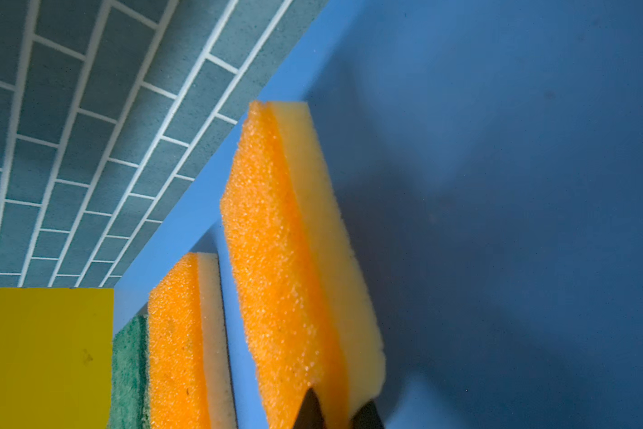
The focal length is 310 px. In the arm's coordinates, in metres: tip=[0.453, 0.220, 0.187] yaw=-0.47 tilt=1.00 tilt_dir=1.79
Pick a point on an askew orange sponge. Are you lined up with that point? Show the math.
Askew orange sponge: pixel (282, 158)
Where the gripper would land if lowered straight down: (381, 386)
Error right in the picture ≈ -0.006 m
Error up in the picture ≈ 0.072 m
Picture right, in the arm's axes = (cos(yaw), sin(yaw)) = (cos(-0.47), sin(-0.47)) = (0.892, -0.453)
Picture up, in the arm's axes = (-sin(yaw), cos(yaw)) = (0.453, 0.892)
Move = error right × picture right + error up × picture up = -0.006 × (0.892, -0.453) + 0.072 × (0.453, 0.892) = (0.027, 0.067) m
Target = tip + move = (0.453, 0.220) + (0.027, 0.067) = (0.480, 0.287) m
Distance to move = √(0.027² + 0.067²) = 0.072 m
Lined up (within 0.02 m)? 0.072 ≥ 0.02, so no
